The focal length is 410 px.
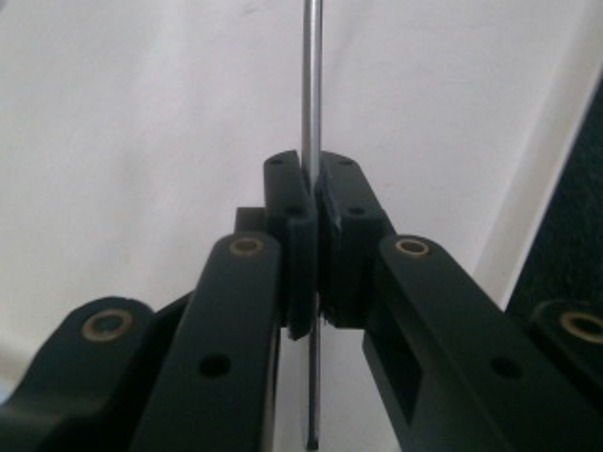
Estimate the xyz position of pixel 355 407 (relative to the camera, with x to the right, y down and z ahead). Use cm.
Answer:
(1.9, 6.7, 15.1)

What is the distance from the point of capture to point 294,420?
0.467 ft

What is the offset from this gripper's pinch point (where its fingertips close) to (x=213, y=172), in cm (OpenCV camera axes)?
(-3.1, -1.5, 4.0)

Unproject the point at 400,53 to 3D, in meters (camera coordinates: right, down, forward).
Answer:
(0.039, -0.069, 0.165)

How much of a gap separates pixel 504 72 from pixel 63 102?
173mm

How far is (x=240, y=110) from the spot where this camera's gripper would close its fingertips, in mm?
62

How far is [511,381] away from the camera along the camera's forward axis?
0.175ft

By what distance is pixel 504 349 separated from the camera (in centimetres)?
5.8

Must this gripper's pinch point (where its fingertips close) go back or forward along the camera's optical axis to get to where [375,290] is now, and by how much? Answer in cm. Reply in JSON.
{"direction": "back", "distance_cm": 2.2}

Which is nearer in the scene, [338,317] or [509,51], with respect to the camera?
[338,317]

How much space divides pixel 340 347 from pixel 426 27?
132 millimetres

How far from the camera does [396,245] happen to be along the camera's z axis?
0.270 feet

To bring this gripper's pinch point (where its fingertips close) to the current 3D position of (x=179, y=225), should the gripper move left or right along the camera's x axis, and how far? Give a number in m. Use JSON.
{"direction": "left", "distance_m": 0.042}

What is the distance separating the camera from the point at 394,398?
0.077 m

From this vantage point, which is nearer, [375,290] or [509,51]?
[375,290]

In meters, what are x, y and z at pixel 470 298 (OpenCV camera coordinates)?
(0.027, 0.012, 0.068)

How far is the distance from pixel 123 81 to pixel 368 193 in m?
0.103

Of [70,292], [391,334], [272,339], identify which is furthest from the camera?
[70,292]

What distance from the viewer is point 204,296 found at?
2.62 inches

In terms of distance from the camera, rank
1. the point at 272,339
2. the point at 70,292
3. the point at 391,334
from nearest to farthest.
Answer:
1. the point at 272,339
2. the point at 391,334
3. the point at 70,292

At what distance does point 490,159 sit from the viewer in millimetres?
169

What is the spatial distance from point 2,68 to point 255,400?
15.3 centimetres

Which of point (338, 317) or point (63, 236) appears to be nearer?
point (338, 317)

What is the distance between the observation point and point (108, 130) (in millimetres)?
142

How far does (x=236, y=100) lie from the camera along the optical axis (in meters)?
0.152

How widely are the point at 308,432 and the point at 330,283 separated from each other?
6.3 centimetres

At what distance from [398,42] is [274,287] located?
13.5 centimetres
